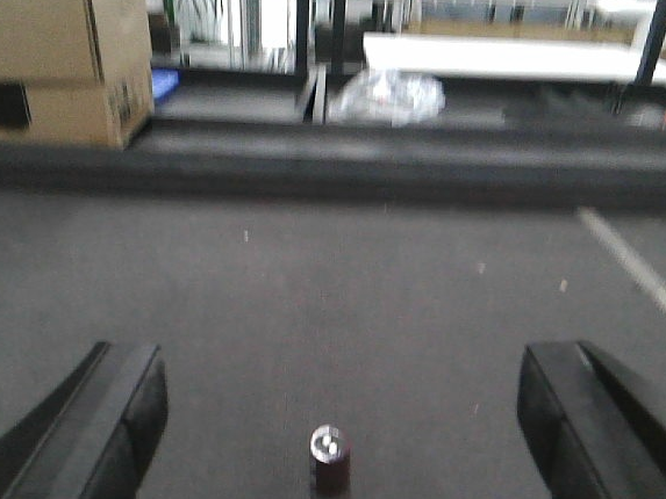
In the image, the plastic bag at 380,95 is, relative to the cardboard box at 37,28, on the right.
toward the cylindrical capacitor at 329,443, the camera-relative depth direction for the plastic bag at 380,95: closer
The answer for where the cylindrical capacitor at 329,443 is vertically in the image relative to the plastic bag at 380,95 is down.
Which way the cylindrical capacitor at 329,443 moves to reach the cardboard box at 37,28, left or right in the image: left.
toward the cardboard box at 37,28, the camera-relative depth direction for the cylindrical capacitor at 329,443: farther
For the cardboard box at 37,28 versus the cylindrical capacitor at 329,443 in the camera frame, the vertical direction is up.
